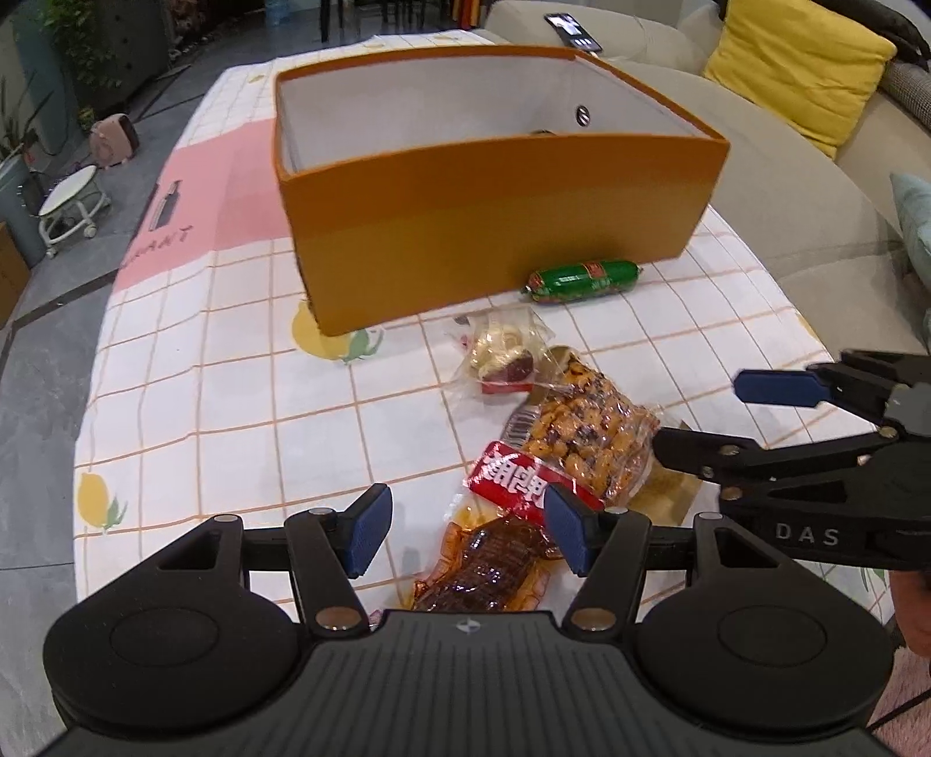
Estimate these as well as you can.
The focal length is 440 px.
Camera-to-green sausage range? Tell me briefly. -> Depth: 26.9 cm.
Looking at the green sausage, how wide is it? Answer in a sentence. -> My estimate is 2.5 cm.
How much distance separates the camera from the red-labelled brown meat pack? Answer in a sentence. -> I'd say 17.8 cm.
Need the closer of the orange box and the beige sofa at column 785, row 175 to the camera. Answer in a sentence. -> The orange box is nearer the lens.
